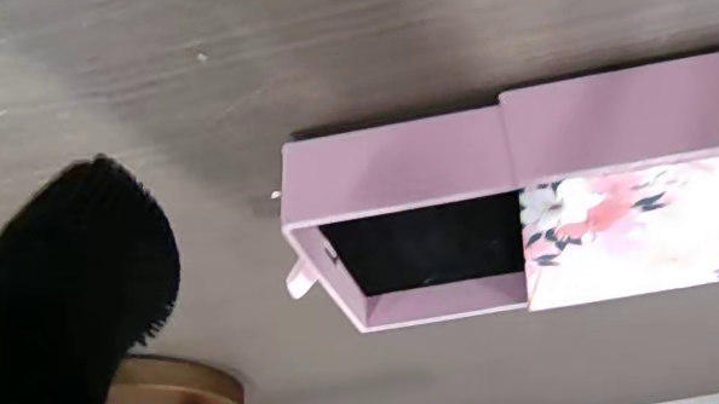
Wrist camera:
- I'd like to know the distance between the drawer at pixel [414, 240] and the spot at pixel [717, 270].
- 10.9 centimeters
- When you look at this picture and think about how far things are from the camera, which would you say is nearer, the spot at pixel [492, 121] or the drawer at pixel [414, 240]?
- The spot at pixel [492, 121] is closest.
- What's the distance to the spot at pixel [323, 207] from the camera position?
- Maybe 19.0 centimeters.
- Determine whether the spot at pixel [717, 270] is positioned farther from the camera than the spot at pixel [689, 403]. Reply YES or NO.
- NO
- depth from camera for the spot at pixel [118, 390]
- The depth is 34.7 centimeters.
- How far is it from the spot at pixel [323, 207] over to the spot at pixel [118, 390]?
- Somewhere around 21.2 centimeters.
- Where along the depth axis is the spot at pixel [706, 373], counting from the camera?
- Close to 46.3 centimeters.
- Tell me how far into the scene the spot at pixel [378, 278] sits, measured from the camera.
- Depth: 25.4 centimeters.
